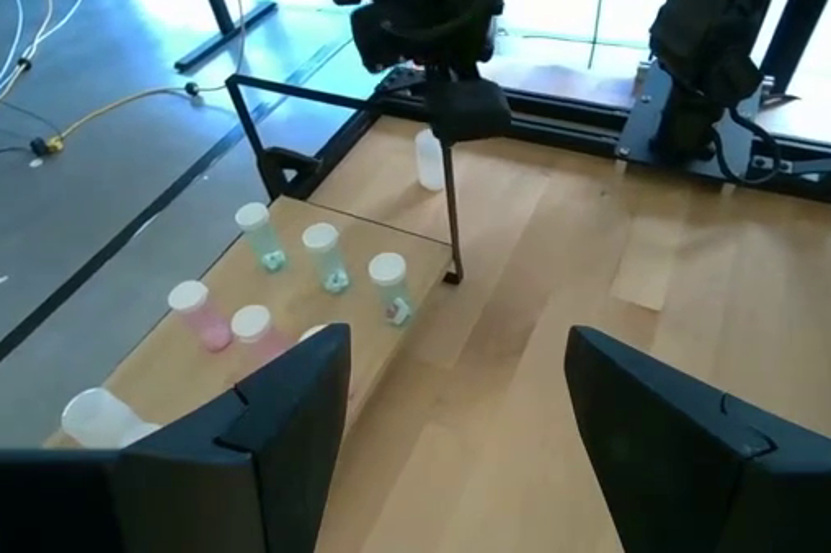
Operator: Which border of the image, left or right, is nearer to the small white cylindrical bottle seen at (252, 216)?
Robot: left
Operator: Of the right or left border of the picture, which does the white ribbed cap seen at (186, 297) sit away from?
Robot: right
